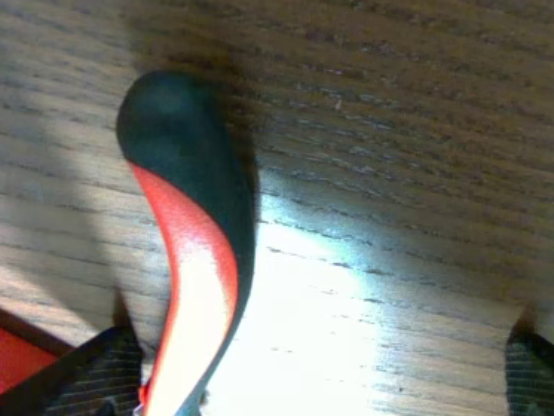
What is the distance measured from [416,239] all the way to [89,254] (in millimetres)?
56

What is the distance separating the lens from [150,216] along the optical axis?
8.1cm

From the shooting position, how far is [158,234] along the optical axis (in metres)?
0.082

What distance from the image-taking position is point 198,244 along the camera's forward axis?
6.7 cm

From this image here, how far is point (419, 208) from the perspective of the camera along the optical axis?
74mm

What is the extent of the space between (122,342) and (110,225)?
24mm

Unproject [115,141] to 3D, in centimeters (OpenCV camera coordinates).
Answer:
(-2.3, -1.0, 7.3)

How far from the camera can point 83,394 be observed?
79mm

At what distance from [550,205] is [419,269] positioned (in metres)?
0.024

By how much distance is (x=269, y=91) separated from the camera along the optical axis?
0.215ft

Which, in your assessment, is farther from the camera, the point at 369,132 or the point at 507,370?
the point at 507,370

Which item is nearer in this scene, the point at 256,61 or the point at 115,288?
the point at 256,61

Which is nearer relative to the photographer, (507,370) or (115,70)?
(115,70)

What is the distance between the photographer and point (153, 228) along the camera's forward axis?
0.082 meters

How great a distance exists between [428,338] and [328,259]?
1.10 inches

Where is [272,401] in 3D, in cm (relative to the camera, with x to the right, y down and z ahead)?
(-0.1, 4.3, 10.8)

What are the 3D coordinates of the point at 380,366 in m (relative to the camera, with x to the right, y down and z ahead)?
(0.021, 0.032, 0.098)

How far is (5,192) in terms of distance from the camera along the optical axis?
0.264ft

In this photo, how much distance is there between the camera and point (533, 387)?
0.264ft

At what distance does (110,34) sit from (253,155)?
2.4cm
